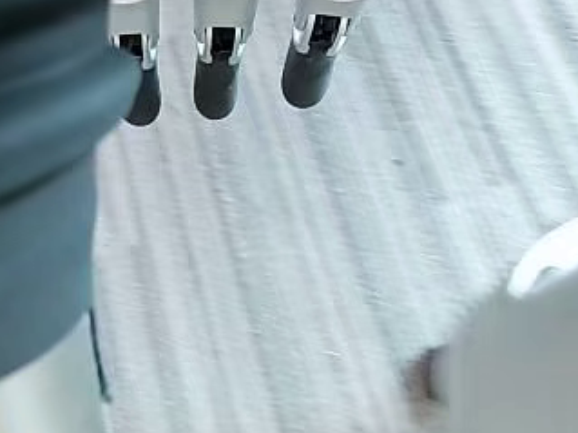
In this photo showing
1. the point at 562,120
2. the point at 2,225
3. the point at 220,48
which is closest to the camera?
the point at 2,225

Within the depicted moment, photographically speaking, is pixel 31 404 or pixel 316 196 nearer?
pixel 31 404

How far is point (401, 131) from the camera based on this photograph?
608 millimetres

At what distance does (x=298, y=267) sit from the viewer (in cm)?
62.9

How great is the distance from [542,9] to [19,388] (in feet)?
2.07

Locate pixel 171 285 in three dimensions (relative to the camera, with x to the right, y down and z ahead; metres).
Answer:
(-0.142, 0.085, 0.663)

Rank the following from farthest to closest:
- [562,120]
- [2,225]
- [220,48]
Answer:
[562,120], [220,48], [2,225]

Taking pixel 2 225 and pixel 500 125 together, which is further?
pixel 500 125

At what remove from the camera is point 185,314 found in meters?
0.66

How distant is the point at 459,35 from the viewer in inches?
23.55

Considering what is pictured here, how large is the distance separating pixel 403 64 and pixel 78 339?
0.58 meters

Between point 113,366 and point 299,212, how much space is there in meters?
0.30

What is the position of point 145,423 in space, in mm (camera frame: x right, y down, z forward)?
(-169, 243, 656)

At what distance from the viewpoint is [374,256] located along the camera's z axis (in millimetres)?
610

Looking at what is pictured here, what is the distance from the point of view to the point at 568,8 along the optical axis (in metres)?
0.58

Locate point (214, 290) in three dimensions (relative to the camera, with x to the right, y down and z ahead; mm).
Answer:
(-87, 87, 649)

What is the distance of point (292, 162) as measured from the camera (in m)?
0.64

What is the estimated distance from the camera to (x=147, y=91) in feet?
0.50

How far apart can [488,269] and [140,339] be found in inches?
15.28

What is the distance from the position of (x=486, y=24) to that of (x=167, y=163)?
1.255 ft

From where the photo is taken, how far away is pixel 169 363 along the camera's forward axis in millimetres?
656

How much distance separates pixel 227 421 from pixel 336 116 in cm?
35.8

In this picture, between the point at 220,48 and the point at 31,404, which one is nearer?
the point at 31,404
